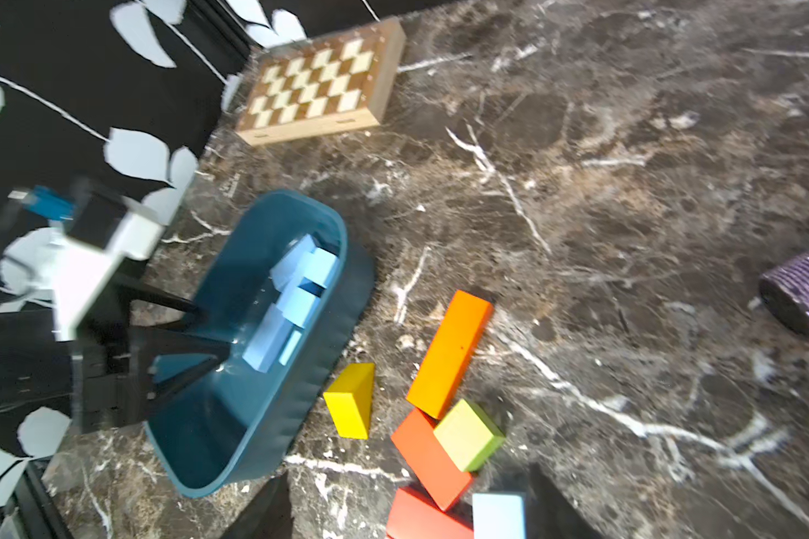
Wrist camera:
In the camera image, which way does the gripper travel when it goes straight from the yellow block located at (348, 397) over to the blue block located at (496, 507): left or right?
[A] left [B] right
B
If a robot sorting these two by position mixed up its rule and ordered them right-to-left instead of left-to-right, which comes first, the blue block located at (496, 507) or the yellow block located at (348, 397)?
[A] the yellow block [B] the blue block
B
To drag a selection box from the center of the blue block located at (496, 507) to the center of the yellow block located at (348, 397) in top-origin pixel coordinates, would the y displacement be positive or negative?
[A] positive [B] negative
B
